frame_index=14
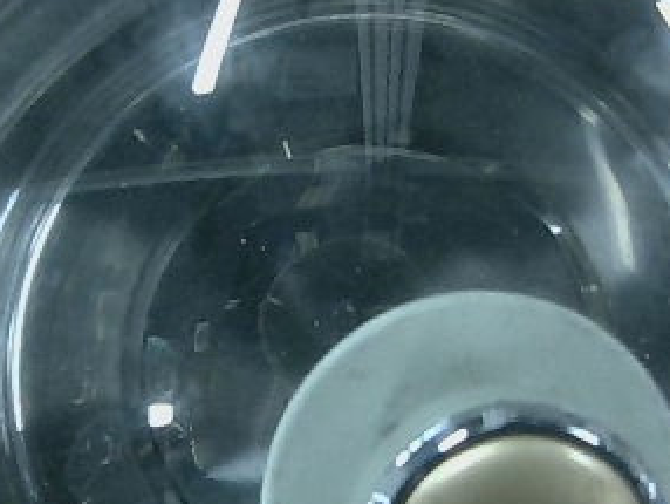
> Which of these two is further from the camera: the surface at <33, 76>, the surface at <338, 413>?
surface at <33, 76>
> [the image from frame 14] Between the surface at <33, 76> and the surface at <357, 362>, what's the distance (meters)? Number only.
0.087
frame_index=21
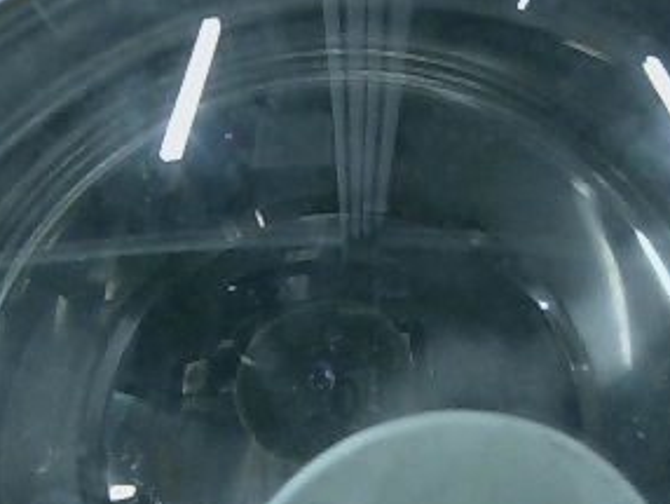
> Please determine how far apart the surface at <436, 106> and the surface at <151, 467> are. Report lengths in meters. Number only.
0.117
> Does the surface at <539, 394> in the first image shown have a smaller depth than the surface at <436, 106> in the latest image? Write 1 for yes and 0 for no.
1
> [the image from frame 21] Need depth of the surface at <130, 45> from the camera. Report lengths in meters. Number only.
0.194
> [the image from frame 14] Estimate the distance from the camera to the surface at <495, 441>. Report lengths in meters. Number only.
0.147
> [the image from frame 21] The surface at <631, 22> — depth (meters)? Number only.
0.202
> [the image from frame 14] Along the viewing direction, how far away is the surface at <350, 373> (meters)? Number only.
0.167
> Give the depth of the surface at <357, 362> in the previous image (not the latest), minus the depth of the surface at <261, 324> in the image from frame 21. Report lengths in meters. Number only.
-0.113
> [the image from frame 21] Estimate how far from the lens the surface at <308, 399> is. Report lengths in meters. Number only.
0.286
